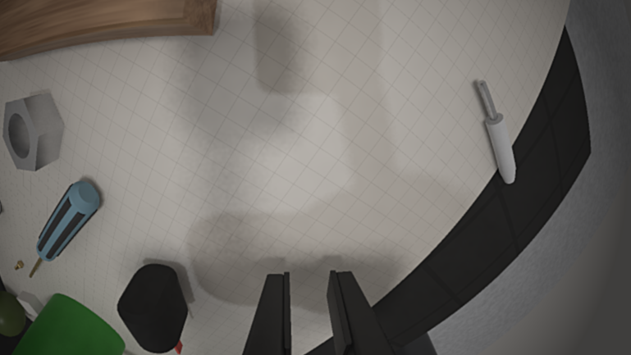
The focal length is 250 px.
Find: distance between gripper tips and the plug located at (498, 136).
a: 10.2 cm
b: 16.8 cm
a
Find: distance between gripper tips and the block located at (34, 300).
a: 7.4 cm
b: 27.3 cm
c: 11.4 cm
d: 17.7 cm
b
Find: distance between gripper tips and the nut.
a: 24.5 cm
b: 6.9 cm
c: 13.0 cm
c
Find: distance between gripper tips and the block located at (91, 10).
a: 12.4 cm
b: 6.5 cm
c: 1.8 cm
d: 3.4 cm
a
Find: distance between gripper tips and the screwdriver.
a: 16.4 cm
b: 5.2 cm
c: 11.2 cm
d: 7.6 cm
c
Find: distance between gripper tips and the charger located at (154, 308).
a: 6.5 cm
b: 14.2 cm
a
